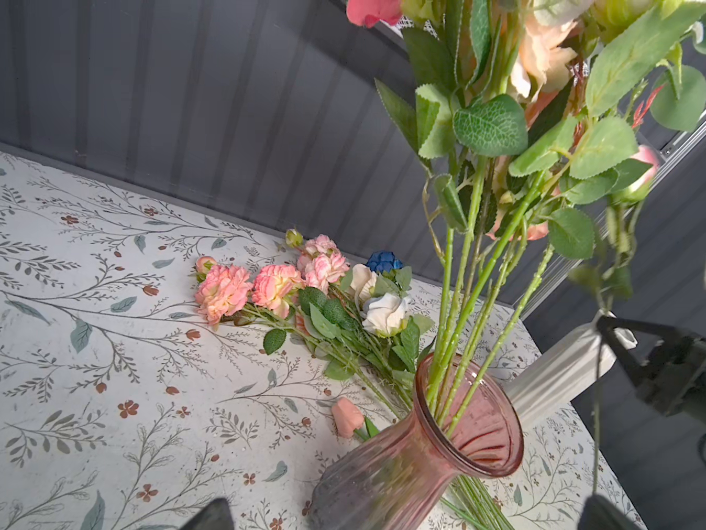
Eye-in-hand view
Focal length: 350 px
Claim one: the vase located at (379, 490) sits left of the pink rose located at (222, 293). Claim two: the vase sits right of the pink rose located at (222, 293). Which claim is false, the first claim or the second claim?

the first claim

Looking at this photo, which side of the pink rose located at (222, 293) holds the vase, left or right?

right

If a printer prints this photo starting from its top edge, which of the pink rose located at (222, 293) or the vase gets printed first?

the pink rose

